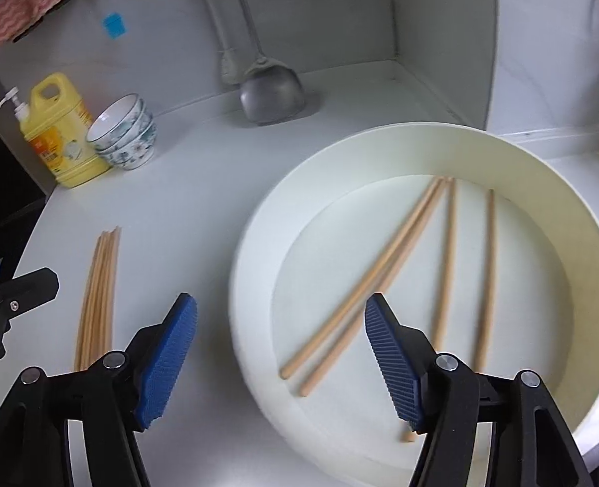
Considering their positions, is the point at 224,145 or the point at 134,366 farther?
the point at 224,145

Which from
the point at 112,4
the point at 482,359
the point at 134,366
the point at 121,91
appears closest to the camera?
the point at 134,366

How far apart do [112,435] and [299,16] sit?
0.523 metres

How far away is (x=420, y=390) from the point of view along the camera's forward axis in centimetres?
7.0

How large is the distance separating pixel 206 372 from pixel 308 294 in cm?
11.4

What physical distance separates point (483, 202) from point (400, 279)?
0.394 ft

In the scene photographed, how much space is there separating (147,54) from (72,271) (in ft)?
1.218

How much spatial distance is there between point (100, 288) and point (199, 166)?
0.224 m

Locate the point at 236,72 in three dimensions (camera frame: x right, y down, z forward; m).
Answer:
(-0.099, -0.278, 0.435)

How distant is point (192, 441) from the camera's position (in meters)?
0.206

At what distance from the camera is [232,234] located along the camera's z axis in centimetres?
33.2

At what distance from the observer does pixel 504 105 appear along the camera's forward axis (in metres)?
0.252

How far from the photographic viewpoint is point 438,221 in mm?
255

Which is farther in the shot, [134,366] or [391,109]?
[391,109]

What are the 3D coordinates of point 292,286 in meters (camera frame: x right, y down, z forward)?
(-0.006, 0.035, 0.250)

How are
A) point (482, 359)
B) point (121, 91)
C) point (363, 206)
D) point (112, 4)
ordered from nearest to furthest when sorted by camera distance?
point (482, 359) → point (363, 206) → point (112, 4) → point (121, 91)

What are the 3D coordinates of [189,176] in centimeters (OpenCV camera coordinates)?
(-15.8, -9.6, 41.4)

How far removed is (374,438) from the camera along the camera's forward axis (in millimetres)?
168

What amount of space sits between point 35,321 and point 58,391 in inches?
15.96

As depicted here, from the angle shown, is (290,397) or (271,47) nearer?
(290,397)

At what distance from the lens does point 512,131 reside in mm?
280

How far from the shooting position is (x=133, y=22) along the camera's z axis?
1.128ft

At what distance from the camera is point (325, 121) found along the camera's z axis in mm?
428
